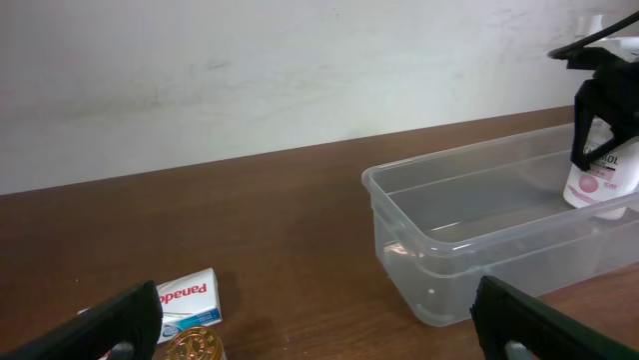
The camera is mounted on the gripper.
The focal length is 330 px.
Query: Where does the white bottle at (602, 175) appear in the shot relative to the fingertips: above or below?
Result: Above.
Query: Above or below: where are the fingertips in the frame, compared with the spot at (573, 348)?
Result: Above.
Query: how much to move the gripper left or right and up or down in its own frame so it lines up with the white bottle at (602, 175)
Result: Right by 30.3 centimeters; down by 7.4 centimeters.
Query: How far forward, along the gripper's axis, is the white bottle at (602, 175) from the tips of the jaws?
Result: 24.1 centimeters.
